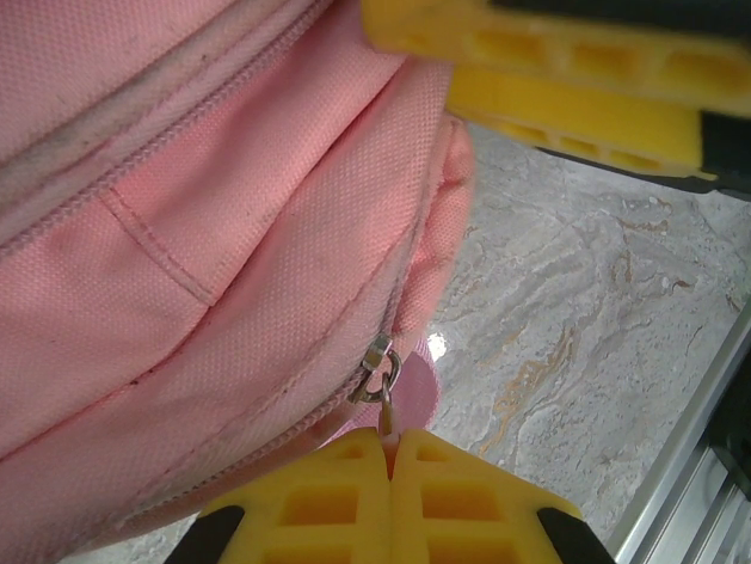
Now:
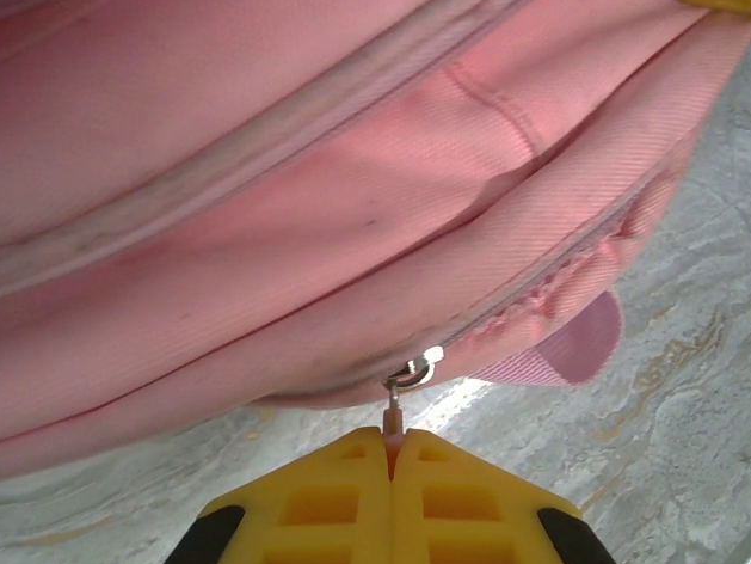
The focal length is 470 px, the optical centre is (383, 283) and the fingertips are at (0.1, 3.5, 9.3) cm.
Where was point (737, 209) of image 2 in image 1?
[573, 228]
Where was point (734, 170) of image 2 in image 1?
[567, 191]
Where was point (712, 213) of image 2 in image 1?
[551, 234]
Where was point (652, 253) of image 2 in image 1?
[498, 281]
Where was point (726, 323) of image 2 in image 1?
[575, 336]
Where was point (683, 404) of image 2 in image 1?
[543, 421]
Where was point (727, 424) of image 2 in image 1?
[586, 432]
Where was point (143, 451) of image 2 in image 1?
out of view
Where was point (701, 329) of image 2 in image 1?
[552, 346]
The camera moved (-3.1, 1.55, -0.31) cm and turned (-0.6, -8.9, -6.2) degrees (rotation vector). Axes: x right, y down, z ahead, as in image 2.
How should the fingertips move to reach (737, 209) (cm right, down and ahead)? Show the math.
In image 1: (573, 228)
Lens distortion: small
Without the rotation = (573, 228) rotated by (0.6, 8.9, 6.2) degrees = (670, 245)
Parallax in x = 670 − 737 = -67 px
Pixels from centre = 670 − 383 = 287 px
Depth = (focal length × move right − pixels from centre × move ahead) ÷ parallax = (470 × (-3.1) − 287 × (-0.31)) ÷ (-67) = (-1457 − (-88.97)) ÷ (-67) = -1368.03 ÷ (-67) = 20.4 cm
Right of the camera ≈ 15.6 cm
Down from the camera ≈ -3.3 cm
Offset = (right, down, depth) − fingertips = (15.6, -3.3, 20.4) − (0.1, 3.5, 9.3) = (15.5, -6.8, 11.1) cm
Is that point where the fingertips would close? no
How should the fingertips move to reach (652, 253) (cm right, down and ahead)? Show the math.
In image 1: (498, 281)
Lens distortion: small
Without the rotation = (498, 281) rotated by (0.6, 8.9, 6.2) degrees = (579, 293)
Parallax in x = 579 − 652 = -73 px
Pixels from centre = 579 − 383 = 196 px
Depth = (focal length × move right − pixels from centre × move ahead) ÷ parallax = (470 × (-3.1) − 196 × (-0.31)) ÷ (-73) = (-1457 − (-60.76)) ÷ (-73) = -1396.24 ÷ (-73) = 19.1 cm
Right of the camera = (x − centre x) × depth ÷ focal length = (652 − 383) × 19.1 ÷ 470 = 10.9 cm
Down from the camera = (y − centre y) × depth ÷ focal length = (253 − 283) × 19.1 ÷ 470 = -1.2 cm
Offset = (right, down, depth) − fingertips = (10.9, -1.2, 19.1) − (0.1, 3.5, 9.3) = (10.8, -4.7, 9.8) cm
Is that point where the fingertips would close? no
